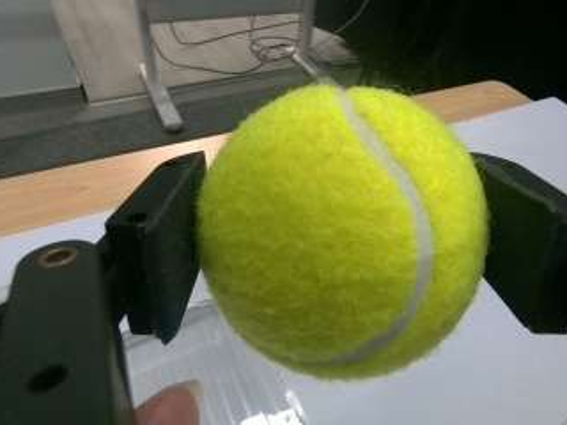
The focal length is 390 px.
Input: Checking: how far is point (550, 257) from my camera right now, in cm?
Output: 7.4
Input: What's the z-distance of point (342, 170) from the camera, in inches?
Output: 2.9
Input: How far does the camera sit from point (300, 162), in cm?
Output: 7.6
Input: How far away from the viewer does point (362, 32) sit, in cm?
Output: 190.6
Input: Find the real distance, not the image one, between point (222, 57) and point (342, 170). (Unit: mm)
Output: 2210
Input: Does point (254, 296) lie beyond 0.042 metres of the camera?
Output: Yep
